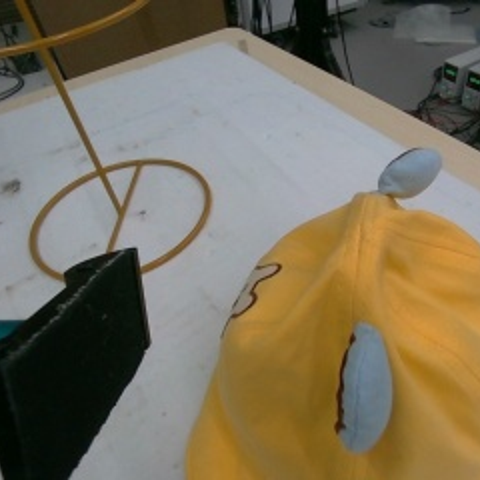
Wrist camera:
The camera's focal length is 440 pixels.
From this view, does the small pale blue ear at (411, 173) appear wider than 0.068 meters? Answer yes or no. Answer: No
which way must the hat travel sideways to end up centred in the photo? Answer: Left
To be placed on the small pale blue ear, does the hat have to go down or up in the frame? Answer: Up
